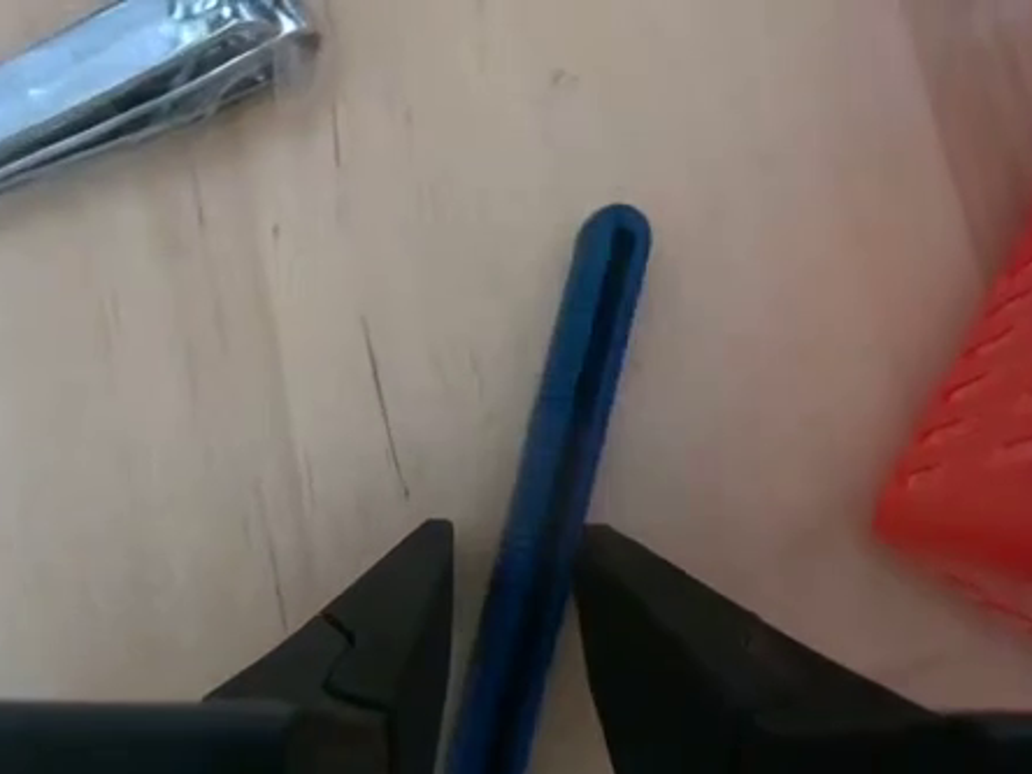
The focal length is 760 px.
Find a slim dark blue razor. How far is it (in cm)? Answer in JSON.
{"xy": [554, 442], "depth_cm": 10.3}
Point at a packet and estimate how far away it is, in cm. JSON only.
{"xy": [68, 105], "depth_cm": 10.7}
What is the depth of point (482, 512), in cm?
10.9
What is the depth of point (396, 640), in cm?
6.9
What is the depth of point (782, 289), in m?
0.11
